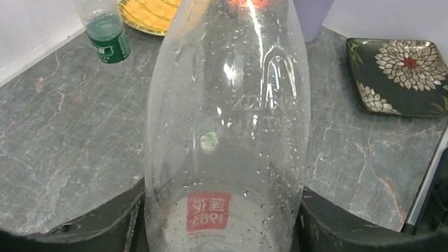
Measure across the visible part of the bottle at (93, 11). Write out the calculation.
Physical span: about 5.9 cm
Opposite edges: (80, 15), (117, 4)
Span in pixels = sqrt((117 - 80)^2 + (15 - 4)^2) = 39 px
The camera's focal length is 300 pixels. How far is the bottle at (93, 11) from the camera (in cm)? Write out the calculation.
Distance from the camera = focal length * physical span / span in pixels = 300 * 5.9 / 39 = 45.4 cm
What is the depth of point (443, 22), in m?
0.584
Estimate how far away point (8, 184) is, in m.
0.462
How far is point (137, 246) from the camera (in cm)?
9.1
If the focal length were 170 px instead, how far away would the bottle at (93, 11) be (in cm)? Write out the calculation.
Distance from the camera = focal length * physical span / span in pixels = 170 * 5.9 / 39 = 25.7 cm
